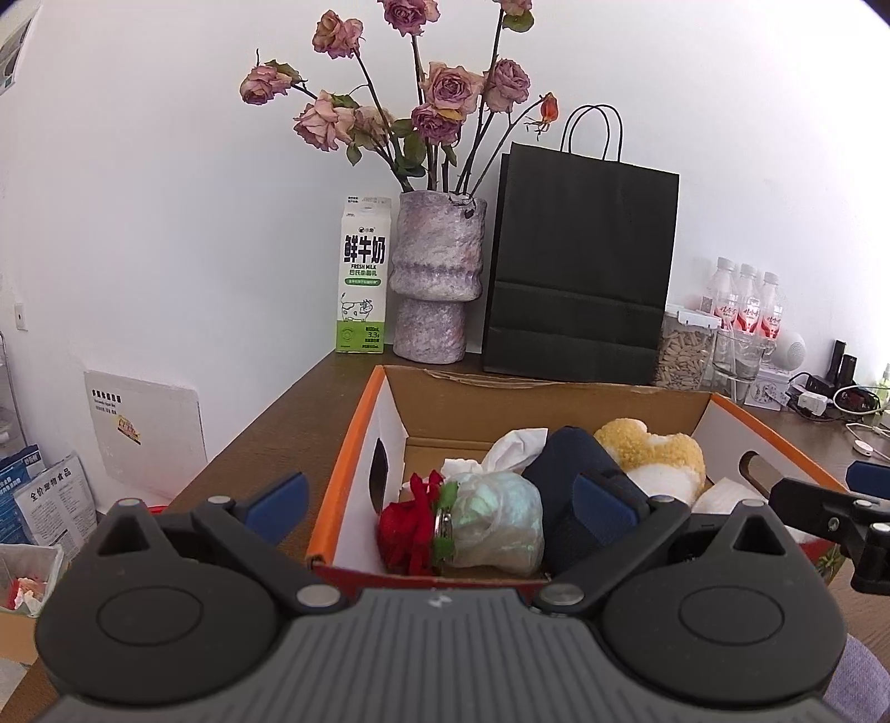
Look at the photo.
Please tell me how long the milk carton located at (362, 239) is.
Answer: About 23.2 cm
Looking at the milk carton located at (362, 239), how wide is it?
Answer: About 6.9 cm
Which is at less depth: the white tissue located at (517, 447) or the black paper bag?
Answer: The white tissue
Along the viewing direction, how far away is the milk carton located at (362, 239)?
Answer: About 56.3 cm
